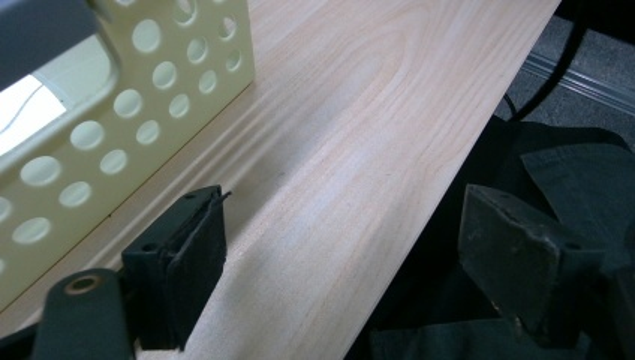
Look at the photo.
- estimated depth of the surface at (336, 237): 5 inches
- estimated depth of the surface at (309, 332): 4 inches
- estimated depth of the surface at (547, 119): 47 inches
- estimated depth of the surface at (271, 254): 5 inches
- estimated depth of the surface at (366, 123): 6 inches
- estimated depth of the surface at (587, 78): 51 inches
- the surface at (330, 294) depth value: 4 inches
